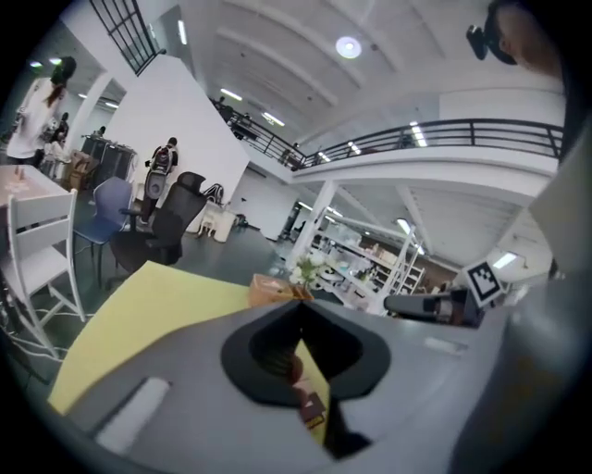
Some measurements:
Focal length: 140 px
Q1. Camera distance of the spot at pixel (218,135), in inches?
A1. 96.0 in.

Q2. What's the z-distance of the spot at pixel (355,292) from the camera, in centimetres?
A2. 186.4 cm.

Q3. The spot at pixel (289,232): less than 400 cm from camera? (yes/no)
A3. No.

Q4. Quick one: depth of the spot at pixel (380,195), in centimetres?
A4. 328.6 cm.

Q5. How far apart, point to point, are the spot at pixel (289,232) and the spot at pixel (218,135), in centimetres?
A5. 483.6 cm.

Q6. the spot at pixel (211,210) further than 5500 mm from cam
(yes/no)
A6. No.

